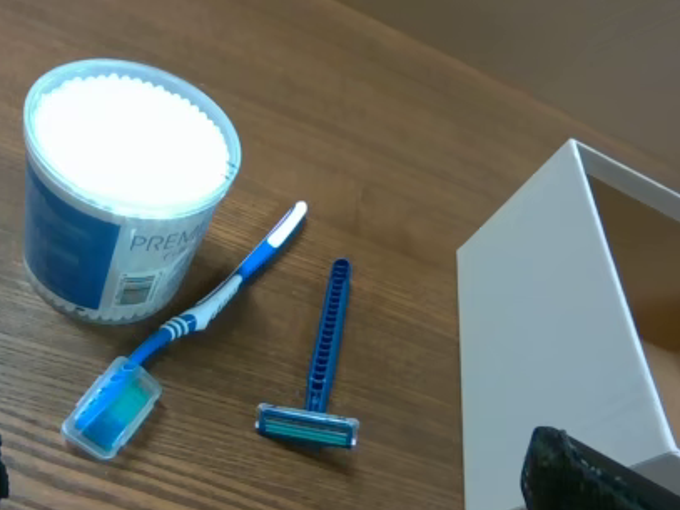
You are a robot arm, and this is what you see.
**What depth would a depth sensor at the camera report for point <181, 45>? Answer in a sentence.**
It's roughly 0.389 meters from the lens.

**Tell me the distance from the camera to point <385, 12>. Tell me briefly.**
Somewhere near 0.573 meters.

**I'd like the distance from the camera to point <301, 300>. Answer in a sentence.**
That's 0.291 meters.

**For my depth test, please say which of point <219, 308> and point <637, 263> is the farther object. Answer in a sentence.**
I'd go with point <637, 263>.

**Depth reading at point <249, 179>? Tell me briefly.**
Close to 0.331 meters.

